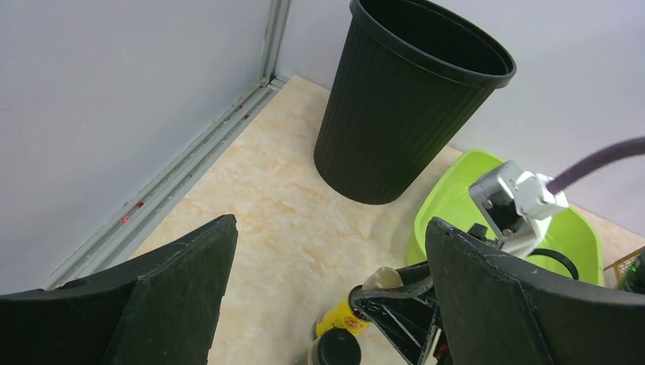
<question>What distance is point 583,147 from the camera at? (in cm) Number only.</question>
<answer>69.2</answer>
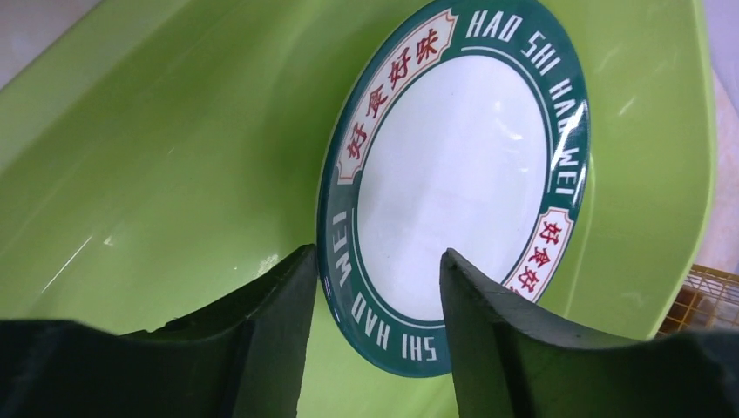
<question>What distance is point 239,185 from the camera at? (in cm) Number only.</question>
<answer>15.7</answer>
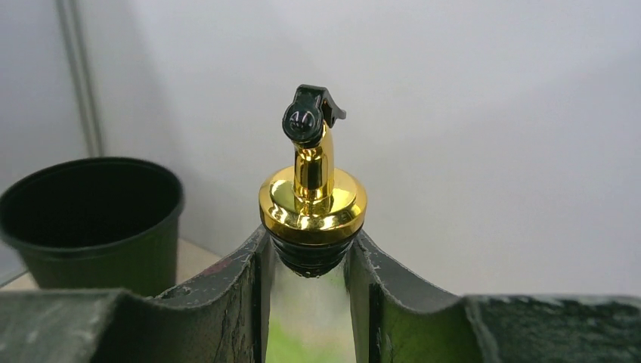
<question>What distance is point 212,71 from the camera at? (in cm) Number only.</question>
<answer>57.9</answer>
